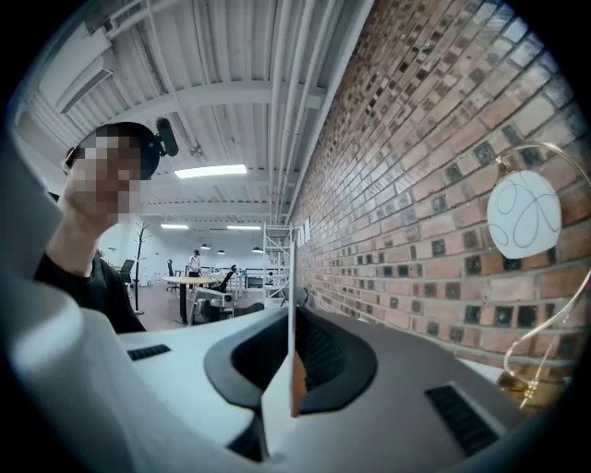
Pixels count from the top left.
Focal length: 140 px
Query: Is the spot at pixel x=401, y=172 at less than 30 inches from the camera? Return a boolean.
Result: True
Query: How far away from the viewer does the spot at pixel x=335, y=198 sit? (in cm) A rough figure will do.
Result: 101 centimeters
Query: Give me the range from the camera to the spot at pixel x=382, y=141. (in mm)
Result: 489 millimeters
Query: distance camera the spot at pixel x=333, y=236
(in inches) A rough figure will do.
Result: 41 inches
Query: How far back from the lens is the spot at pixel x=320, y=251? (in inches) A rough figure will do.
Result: 52 inches
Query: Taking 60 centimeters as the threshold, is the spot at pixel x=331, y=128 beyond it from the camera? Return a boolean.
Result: True
